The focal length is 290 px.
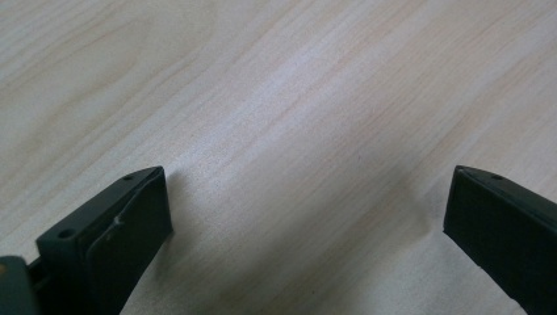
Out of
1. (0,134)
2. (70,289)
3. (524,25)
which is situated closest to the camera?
(70,289)

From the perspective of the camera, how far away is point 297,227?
100 mm

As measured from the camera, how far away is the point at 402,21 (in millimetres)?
115

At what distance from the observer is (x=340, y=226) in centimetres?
10.1

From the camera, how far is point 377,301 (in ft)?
0.32

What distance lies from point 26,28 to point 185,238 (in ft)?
0.32

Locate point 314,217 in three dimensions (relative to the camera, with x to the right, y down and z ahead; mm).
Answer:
(13, 21, 101)

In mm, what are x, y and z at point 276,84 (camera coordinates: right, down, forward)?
(-1, -27, 107)

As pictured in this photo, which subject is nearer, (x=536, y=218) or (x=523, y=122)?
(x=536, y=218)

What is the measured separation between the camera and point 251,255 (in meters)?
0.10

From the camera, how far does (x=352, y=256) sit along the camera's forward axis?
10.0cm

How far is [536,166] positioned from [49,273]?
155mm

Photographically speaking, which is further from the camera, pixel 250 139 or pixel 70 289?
pixel 250 139

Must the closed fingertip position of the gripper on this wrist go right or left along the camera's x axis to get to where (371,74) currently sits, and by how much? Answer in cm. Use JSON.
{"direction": "right", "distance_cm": 2.6}

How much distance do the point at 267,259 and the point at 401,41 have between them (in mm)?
98

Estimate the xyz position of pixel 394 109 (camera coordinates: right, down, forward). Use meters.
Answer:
(0.044, -0.018, 0.109)

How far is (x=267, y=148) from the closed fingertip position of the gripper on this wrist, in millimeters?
20

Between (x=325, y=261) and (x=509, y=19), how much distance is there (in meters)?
0.12

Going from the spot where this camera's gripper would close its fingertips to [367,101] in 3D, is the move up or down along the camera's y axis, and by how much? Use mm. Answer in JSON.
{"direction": "up", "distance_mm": 29}

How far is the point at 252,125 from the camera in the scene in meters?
0.10

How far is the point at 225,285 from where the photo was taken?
9.6 centimetres

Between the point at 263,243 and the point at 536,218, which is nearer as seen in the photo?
the point at 536,218

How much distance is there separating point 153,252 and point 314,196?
2.15 inches

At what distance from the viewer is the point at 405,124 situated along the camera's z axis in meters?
0.11

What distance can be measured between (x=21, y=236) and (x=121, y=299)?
5.8 centimetres

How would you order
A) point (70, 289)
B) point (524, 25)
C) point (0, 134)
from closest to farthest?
1. point (70, 289)
2. point (0, 134)
3. point (524, 25)

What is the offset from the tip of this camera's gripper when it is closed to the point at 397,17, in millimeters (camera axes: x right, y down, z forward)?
(38, -64, 1)
